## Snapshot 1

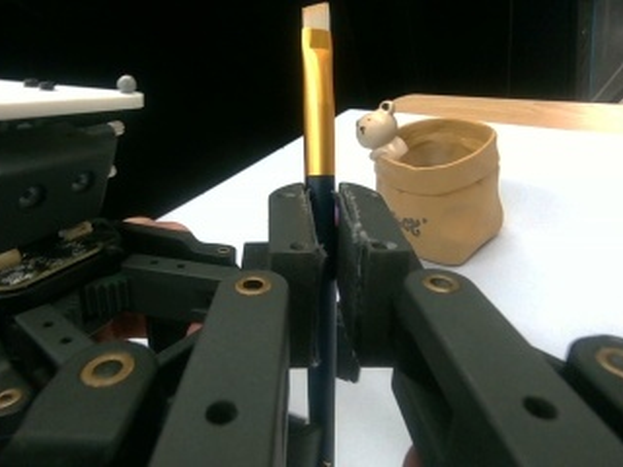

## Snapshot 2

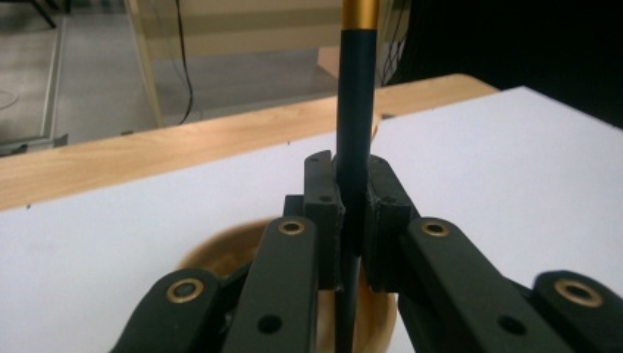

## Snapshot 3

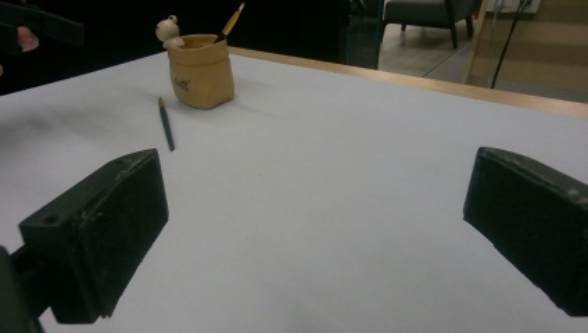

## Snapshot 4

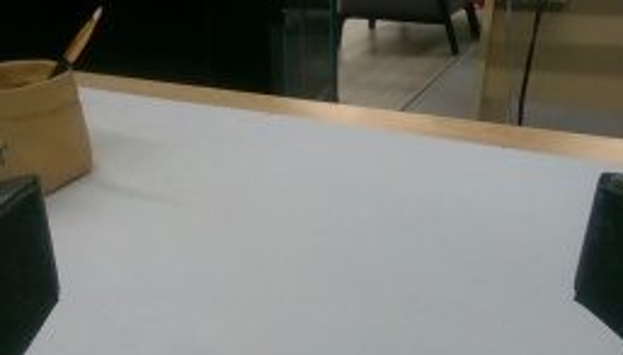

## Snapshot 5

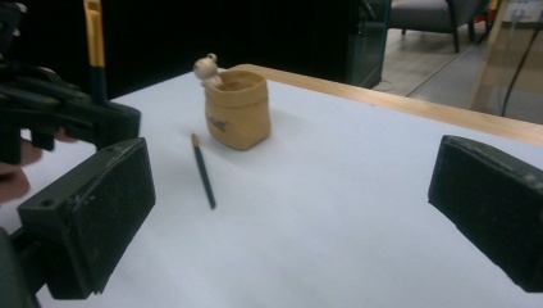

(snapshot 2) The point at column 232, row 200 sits 24.0 cm from the camera.
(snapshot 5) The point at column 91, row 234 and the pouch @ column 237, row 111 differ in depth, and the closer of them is the point at column 91, row 234.
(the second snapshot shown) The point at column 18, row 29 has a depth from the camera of 235.7 cm.
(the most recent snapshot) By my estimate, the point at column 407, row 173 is 28.2 cm from the camera.
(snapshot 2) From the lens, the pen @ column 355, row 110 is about 8.5 cm away.
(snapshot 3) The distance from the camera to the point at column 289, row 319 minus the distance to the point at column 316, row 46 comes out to -135.9 cm.
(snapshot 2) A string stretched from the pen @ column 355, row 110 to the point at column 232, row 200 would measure 17.4 cm.
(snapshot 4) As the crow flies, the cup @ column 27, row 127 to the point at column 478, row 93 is 146.8 cm.
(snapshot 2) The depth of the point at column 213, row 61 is 219.3 cm.
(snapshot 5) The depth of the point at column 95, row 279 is 6.2 cm.
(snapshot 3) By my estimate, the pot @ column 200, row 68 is 36.0 cm from the camera.
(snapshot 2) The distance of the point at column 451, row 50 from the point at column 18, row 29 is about 300.3 cm.
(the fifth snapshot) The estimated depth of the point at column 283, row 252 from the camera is 21.8 cm.
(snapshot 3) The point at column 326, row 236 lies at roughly 20.6 cm from the camera.
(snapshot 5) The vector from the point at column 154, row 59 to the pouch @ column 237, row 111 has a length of 93.1 cm.
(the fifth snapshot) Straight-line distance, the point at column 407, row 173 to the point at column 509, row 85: 135.3 cm.
